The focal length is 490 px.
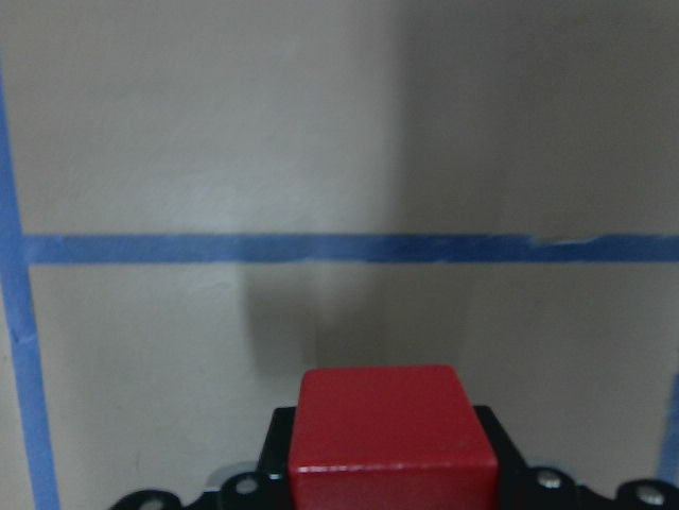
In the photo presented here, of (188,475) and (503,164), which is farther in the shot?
(188,475)

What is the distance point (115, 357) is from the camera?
6.84 inches

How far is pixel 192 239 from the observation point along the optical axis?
16.4cm

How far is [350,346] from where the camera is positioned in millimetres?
174

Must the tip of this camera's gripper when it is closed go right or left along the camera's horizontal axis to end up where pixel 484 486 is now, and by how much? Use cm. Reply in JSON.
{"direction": "right", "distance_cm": 2.0}

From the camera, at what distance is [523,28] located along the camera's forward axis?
0.149m

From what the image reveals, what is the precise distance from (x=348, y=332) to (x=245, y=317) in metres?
0.036

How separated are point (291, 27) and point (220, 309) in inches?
3.70

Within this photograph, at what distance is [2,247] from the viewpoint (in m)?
0.164

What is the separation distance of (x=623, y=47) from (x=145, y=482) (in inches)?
8.76

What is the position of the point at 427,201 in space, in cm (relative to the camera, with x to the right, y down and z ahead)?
(2.8, -1.8, 16.2)

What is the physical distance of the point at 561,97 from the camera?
154 millimetres

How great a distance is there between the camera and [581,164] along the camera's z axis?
15.9cm

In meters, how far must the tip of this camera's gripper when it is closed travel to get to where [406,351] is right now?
0.030

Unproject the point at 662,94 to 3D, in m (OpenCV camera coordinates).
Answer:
(0.101, -0.051, 0.154)

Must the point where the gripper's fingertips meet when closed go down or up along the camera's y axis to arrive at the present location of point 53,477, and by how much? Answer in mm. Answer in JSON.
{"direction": "down", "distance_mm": 26}

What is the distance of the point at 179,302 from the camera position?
169mm

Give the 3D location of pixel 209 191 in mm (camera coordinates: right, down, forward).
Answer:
(-43, -21, 160)

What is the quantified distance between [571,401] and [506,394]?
0.024 m

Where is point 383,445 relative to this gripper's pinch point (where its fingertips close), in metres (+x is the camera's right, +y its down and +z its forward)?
(-0.003, -0.014, -0.045)

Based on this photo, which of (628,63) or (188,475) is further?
(188,475)

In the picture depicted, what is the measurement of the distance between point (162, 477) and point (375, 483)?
0.111 meters

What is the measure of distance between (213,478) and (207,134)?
0.410ft

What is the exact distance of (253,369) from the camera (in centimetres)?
17.5

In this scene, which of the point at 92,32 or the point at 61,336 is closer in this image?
the point at 92,32
